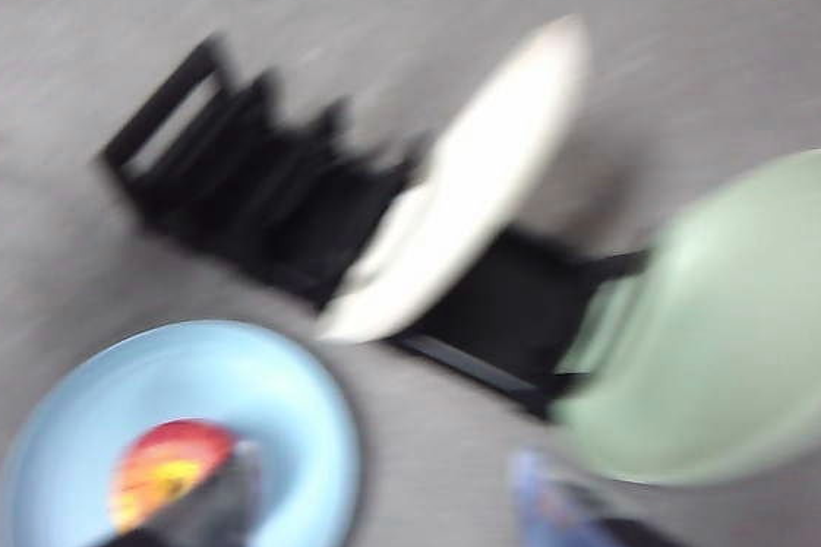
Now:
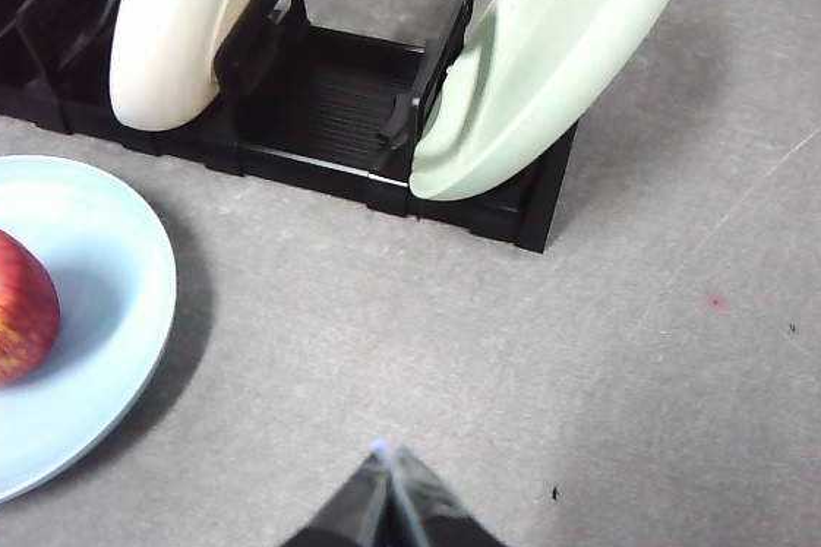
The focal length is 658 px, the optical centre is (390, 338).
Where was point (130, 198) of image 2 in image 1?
[320, 382]
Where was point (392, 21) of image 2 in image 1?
[566, 207]
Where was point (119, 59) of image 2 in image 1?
[355, 332]
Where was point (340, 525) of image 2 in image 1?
on the gripper
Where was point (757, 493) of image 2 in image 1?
out of view
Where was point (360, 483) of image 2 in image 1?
on the gripper
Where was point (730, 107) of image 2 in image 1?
out of view
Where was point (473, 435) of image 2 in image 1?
out of view
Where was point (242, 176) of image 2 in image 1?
[410, 359]
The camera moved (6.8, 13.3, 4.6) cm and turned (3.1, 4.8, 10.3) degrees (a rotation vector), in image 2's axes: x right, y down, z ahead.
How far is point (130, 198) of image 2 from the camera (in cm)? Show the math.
Same point in image 1: (320, 382)
Lens distortion: small
Without the rotation = (320, 382) rotated by (-3.1, -4.8, -10.3) degrees = (276, 436)
Parallax in y = 436 − 198 = 238 px
Pixels from centre = 436 − 338 = 98 px
Depth = (focal length × move down − pixels from centre × move ahead) / parallax = (658 × 13.3 − 98 × 4.6) / 238 = (8751.4 − 450.8) / 238 = 8300.6 / 238 = 34.9 cm
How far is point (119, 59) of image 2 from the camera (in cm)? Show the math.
Same point in image 1: (355, 332)
Lens distortion: small
Without the rotation = (355, 332) rotated by (-3.1, -4.8, -10.3) degrees = (302, 379)
Parallax in y = 379 − 59 = 320 px
Pixels from centre = 379 − 338 = 41 px
Depth = (focal length × move down − pixels from centre × move ahead) / parallax = (658 × 13.3 − 41 × 4.6) / 320 = (8751.4 − 188.6) / 320 = 8562.8 / 320 = 26.8 cm
